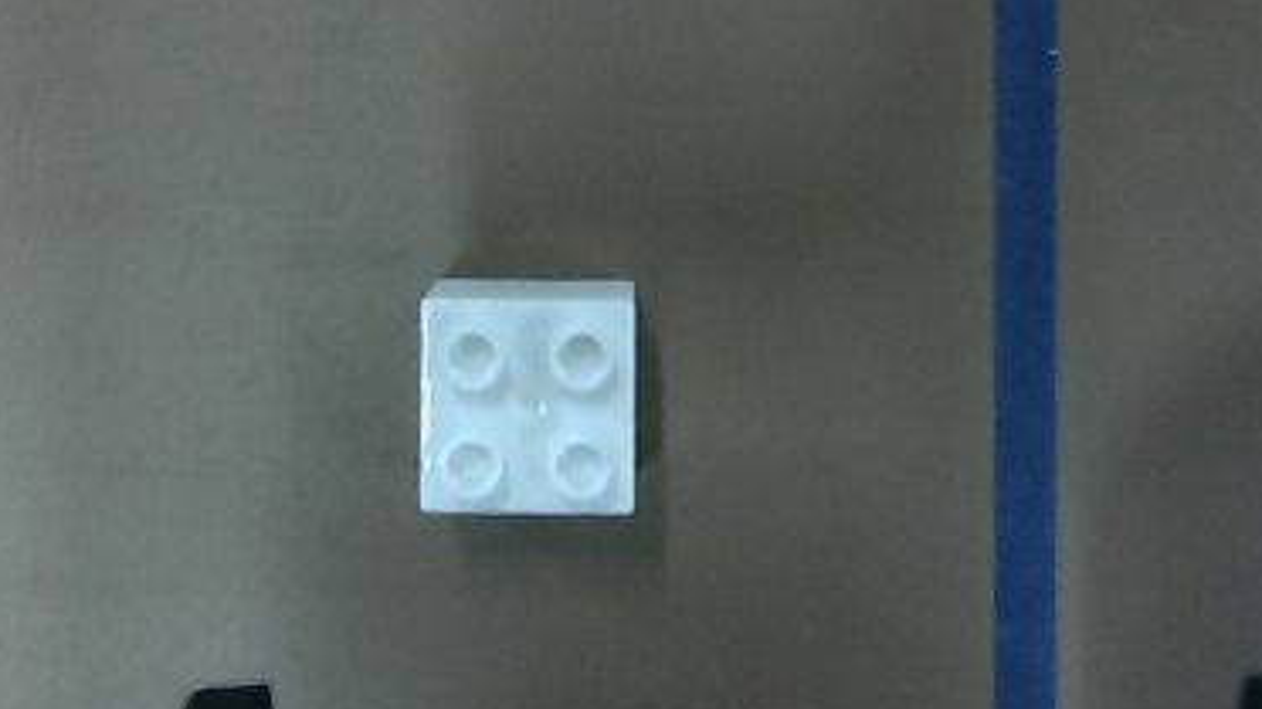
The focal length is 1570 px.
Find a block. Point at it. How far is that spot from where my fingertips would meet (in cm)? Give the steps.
Where the fingertips would meet: at (764, 698), depth ≈ 16.0 cm
Block: at (524, 357), depth ≈ 23.8 cm
Forward = object depth − fingertip depth = 23.8 − 16.0 = 7.8 cm
Right of the fingertips ≈ -3.1 cm
Down from the fingertips ≈ -2.3 cm
Straight-line distance = √(forward² + right² + down²) = √(7.8² + (-3.1)² + (-2.3)²) = 8.7 cm
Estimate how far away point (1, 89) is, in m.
0.253
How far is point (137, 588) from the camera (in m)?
0.258
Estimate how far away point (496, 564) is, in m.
0.258
